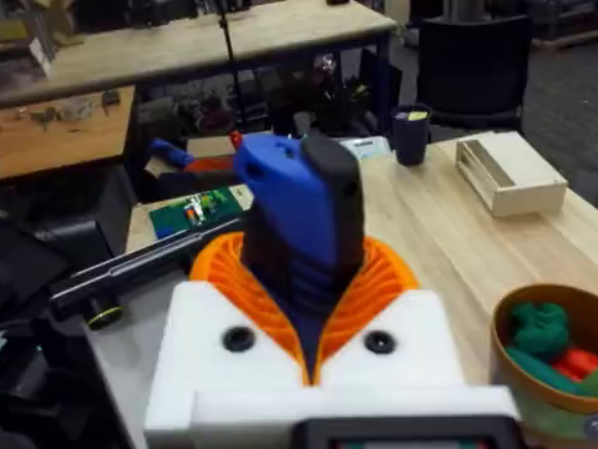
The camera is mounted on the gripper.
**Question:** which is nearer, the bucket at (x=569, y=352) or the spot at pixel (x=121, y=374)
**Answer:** The spot at pixel (x=121, y=374)

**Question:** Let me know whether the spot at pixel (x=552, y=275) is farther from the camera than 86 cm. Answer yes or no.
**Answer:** No

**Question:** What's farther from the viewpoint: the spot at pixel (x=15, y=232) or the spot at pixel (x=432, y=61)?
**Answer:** The spot at pixel (x=432, y=61)

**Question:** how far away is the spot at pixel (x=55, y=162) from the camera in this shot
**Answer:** Around 138.3 cm

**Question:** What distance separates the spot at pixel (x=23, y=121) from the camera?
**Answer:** Around 169.8 cm

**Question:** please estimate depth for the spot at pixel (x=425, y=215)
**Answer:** Around 77.7 cm

